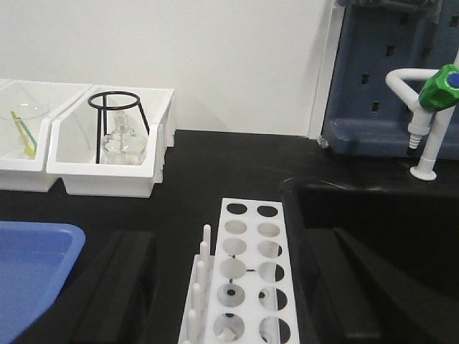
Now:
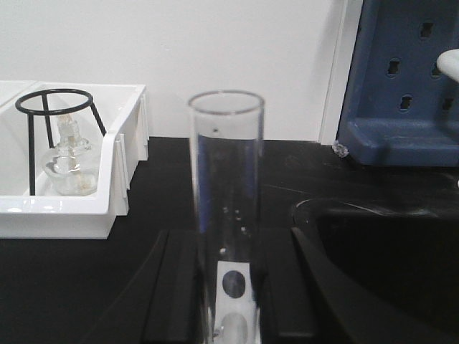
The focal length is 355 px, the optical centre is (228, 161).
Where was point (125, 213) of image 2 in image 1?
[161, 182]
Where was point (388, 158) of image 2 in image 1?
[357, 149]
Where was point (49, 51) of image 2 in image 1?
[101, 61]
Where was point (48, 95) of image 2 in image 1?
[107, 96]
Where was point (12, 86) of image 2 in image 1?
[75, 88]
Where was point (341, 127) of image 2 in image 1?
[324, 125]
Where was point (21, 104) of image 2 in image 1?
[92, 102]
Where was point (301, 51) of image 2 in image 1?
[294, 65]
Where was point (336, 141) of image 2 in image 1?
[320, 136]
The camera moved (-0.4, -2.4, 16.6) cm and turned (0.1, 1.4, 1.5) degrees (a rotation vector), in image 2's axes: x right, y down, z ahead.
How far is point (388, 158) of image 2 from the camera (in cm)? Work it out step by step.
Same point in image 1: (357, 149)
Lens distortion: small
Without the rotation = (357, 149) rotated by (-0.1, -1.4, -1.5) degrees = (347, 146)
Disparity in x = 347 - 388 = -41 px
Pixels from centre = 347 - 228 = 119 px
Depth = (focal length * move right - pixels from centre * move ahead) / disparity = (355 * (-0.4) - 119 * 16.6) / (-41) = (-142 - 1975.4) / (-41) = -2117.4 / (-41) = 51.6 cm
